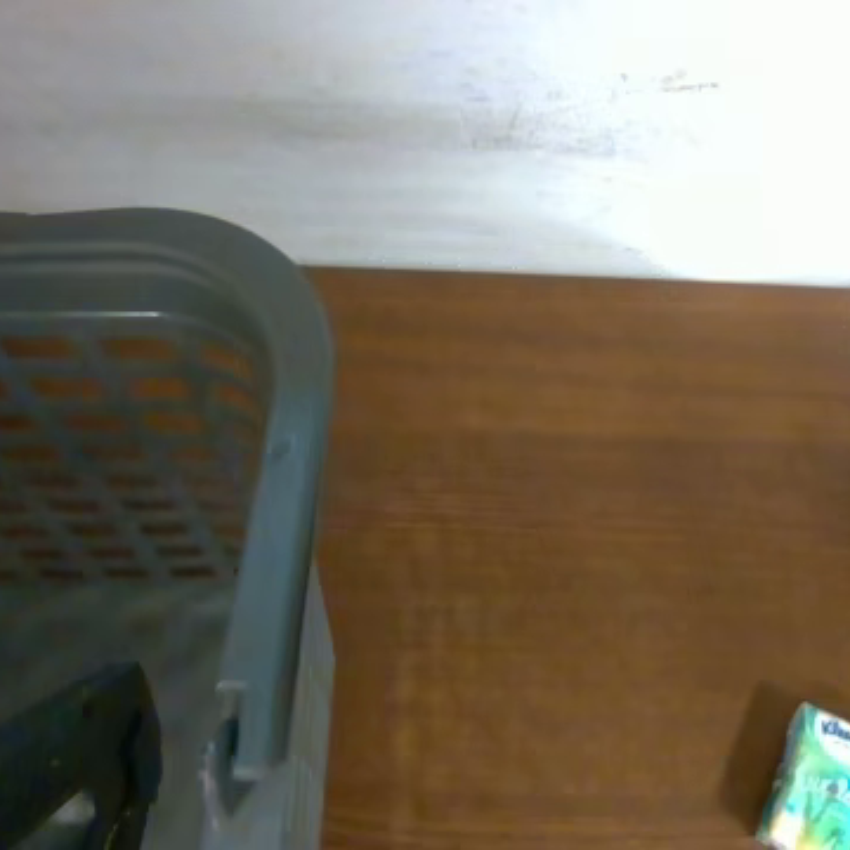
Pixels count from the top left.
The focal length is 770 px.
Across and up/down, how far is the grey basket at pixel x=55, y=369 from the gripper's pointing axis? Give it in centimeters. Left by 17.7 cm / down by 3.2 cm
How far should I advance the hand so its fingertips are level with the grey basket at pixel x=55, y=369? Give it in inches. 7.5 in
